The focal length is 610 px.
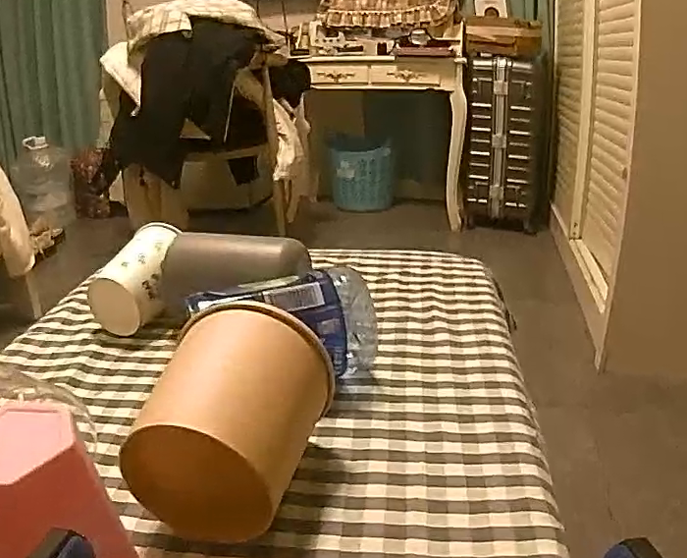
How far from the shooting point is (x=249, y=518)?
240 mm

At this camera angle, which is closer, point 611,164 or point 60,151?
point 611,164

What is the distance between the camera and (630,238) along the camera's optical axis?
1.235m

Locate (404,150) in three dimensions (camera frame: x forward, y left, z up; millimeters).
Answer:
(2704, -274, 585)

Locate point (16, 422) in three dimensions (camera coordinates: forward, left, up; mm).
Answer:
(186, 116, -47)

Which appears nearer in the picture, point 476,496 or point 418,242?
point 476,496

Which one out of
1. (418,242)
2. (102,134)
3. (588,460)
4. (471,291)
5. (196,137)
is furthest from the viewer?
(102,134)

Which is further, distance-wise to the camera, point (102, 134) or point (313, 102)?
point (102, 134)

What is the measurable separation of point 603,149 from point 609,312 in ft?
2.023

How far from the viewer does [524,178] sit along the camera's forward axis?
2346 millimetres

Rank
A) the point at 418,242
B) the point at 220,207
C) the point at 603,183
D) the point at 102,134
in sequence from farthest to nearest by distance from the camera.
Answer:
1. the point at 102,134
2. the point at 220,207
3. the point at 418,242
4. the point at 603,183

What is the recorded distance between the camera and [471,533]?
255mm

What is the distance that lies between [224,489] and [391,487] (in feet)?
0.301

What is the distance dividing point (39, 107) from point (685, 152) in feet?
10.999

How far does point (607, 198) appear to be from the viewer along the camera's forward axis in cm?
158.8

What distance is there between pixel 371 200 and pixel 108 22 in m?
1.797

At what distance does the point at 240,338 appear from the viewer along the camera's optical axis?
27.6 centimetres

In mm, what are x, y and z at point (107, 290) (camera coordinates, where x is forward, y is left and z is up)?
(438, 180, -5)

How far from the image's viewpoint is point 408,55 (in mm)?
2281

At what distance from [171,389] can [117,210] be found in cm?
277.0

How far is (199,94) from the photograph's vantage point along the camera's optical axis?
166.0 centimetres

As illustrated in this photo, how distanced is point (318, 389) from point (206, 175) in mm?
2342

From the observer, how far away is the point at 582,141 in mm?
1901
